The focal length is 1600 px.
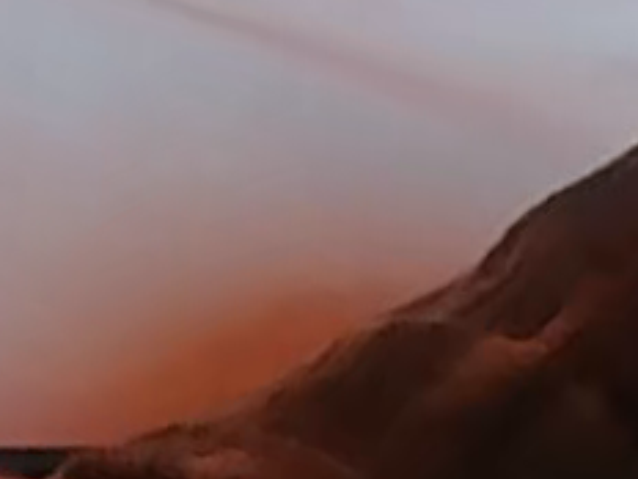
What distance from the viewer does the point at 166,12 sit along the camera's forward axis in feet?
1.186

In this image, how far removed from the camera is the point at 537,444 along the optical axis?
0.227m

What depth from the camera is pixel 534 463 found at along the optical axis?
22.4cm

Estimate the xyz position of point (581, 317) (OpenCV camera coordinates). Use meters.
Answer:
(0.039, 0.012, 0.245)

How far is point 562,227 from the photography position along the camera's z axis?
10.66 inches

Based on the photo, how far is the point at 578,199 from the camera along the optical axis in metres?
0.283

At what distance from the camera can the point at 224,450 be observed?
0.219 m

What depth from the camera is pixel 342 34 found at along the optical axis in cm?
36.5

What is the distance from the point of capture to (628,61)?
382 mm

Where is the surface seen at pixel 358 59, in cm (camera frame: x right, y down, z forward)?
(0.9, -4.0, 35.8)

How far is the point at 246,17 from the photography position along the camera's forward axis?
367 millimetres

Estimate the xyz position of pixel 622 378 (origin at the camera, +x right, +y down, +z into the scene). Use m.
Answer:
(0.044, 0.020, 0.240)
